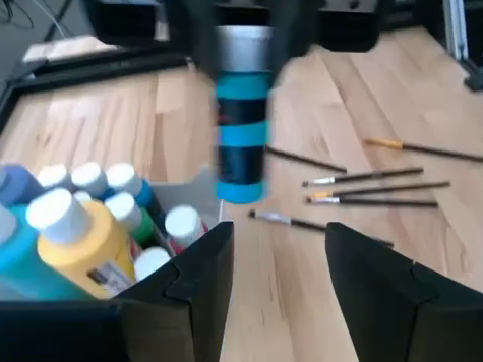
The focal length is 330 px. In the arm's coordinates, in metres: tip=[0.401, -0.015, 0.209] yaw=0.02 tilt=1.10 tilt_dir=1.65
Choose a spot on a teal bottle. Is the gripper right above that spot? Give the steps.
Teal bottle: pixel (241, 139)
Going straight down, the gripper lands: below the picture
Error right in the picture ≈ -0.018 m
Error up in the picture ≈ 0.079 m
Picture right, in the arm's axes = (cos(yaw), sin(yaw)) = (cos(0.02), sin(0.02)) = (1.000, 0.020)
Picture up, in the arm's axes = (-sin(yaw), cos(yaw)) = (-0.020, 1.000)
Move = error right · picture right + error up · picture up = -0.018 · (1.000, 0.020) + 0.079 · (-0.020, 1.000) = (-0.020, 0.079) m
Target = tip + move = (0.401, -0.015) + (-0.020, 0.079) = (0.381, 0.064) m
Distance to move = √((-0.020)² + 0.079²) = 0.081 m
Lined up (within 0.02 m)? 0.081 ≥ 0.02, so no
